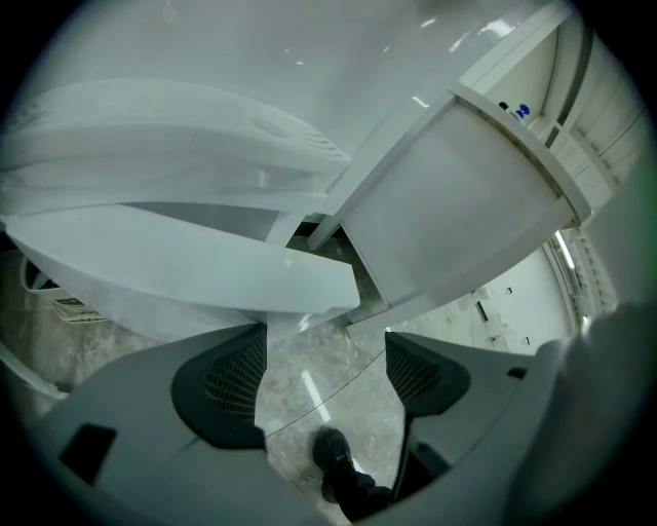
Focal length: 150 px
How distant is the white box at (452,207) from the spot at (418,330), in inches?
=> Measured point to point, the spot at (418,330) and the white box at (452,207) are 33.4 inches apart.
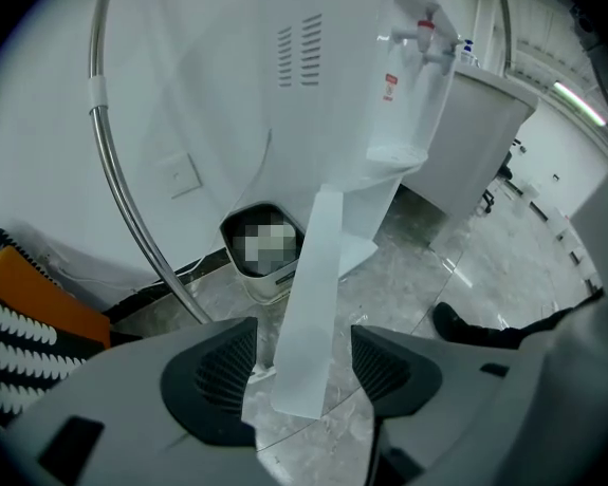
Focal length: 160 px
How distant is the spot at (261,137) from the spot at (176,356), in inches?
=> Measured point to point, the spot at (176,356) and the spot at (261,137) are 18.4 inches apart.
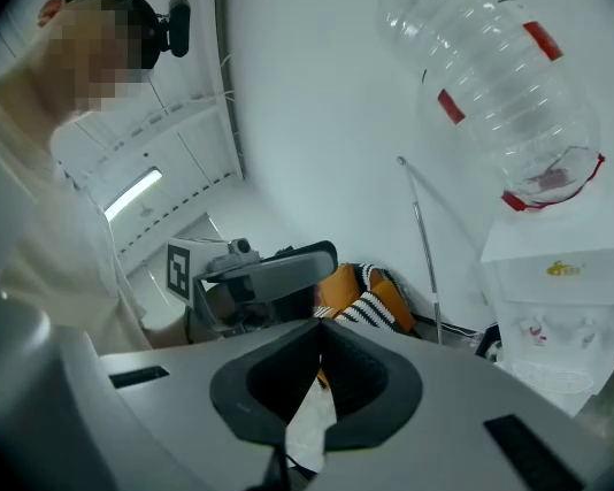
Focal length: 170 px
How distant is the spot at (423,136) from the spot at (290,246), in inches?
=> Measured point to point, the spot at (290,246) and the spot at (423,136) are 108.5 inches apart.
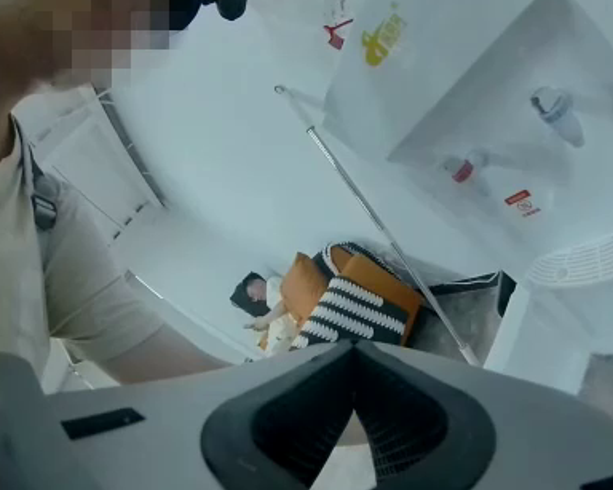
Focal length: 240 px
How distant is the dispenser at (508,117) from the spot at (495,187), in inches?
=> Measured point to point, the spot at (495,187) and the dispenser at (508,117) are 4.0 inches apart.
